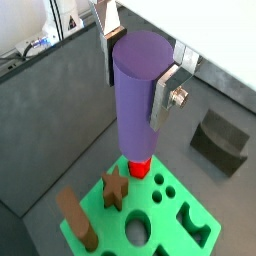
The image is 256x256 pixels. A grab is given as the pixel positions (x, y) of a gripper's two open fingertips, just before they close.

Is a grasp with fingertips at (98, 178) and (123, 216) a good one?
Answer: Yes

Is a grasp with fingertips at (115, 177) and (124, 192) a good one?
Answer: No

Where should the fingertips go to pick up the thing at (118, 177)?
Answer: [[99, 195], [133, 188]]

